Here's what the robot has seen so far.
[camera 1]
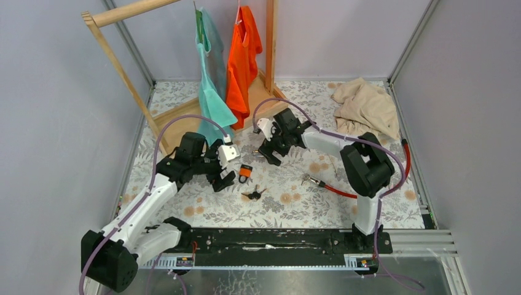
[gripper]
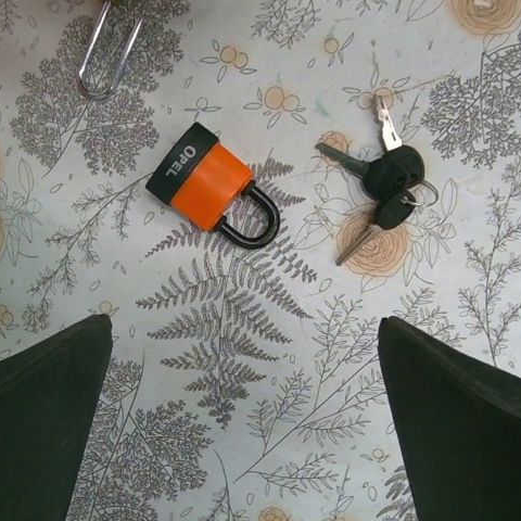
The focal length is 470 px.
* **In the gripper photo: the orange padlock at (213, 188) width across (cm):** 4.1
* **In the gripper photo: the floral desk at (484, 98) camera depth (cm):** 25.6
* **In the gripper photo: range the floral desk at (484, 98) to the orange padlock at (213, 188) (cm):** 15.8
